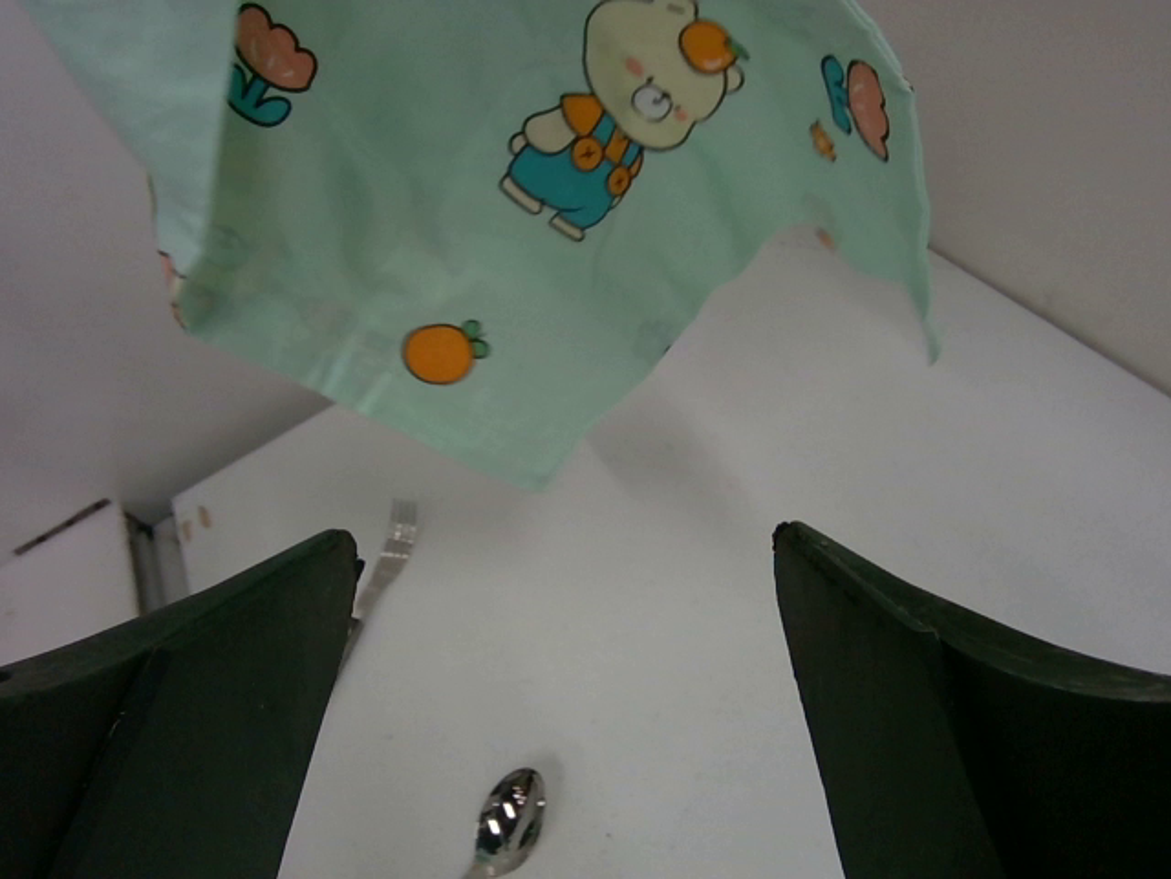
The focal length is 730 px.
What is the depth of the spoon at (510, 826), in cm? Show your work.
Actual span ≈ 3.5 cm
Edges: (480, 819), (539, 833)
Apparent span = √((539 - 480)² + (833 - 819)²) = 61 px
Distance from the camera = focal length · actual span / apparent span = 730 · 3.5 / 61 = 41.9 cm
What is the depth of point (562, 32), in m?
0.30
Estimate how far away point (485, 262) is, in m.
0.34
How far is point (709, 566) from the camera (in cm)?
50.1
